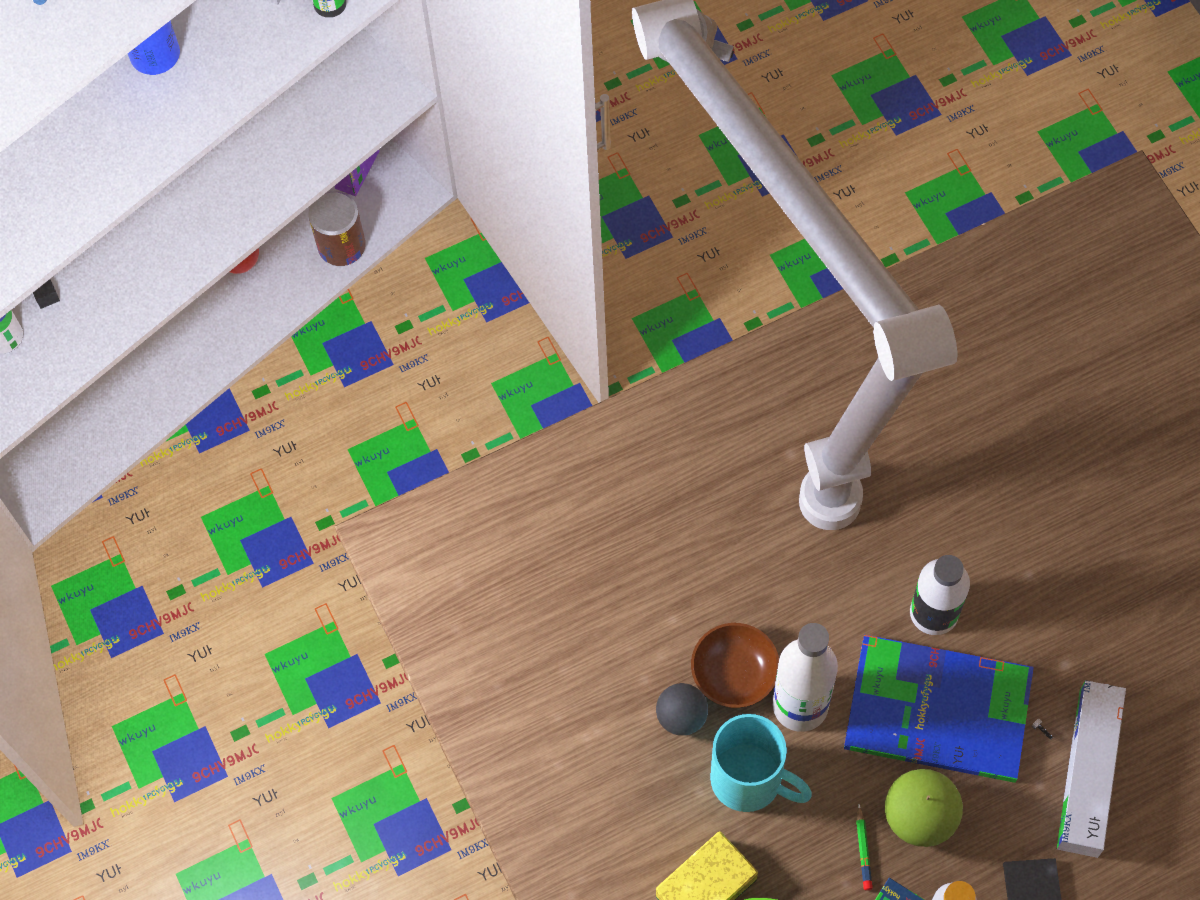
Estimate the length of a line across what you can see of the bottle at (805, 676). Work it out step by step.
Physical size ~ 5.8 cm
Opposite edges: (777, 672), (834, 681)
Apparent size = sqrt((834 - 777)**2 + (681 - 672)**2) = 58 px
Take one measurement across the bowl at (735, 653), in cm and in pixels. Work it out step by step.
Physical size ~ 9.1 cm
Opposite edges: (735, 623), (735, 707)
Apparent size = 707 - 623 = 84 px
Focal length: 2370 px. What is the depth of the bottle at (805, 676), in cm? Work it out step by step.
Distance from the camera = focal length * physical size / apparent size = 2370 * 5.8 / 58 = 237.0 cm
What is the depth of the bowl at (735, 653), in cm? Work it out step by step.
Distance from the camera = focal length * physical size / apparent size = 2370 * 9.1 / 84 = 256.8 cm
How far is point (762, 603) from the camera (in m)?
2.585
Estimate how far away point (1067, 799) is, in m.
2.461
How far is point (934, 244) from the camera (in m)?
3.630
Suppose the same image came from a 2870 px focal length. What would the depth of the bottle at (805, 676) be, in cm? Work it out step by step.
Distance from the camera = focal length * physical size / apparent size = 2870 * 5.8 / 58 = 287.0 cm
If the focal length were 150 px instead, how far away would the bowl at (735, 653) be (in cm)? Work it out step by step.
Distance from the camera = focal length * physical size / apparent size = 150 * 9.1 / 84 = 16.2 cm
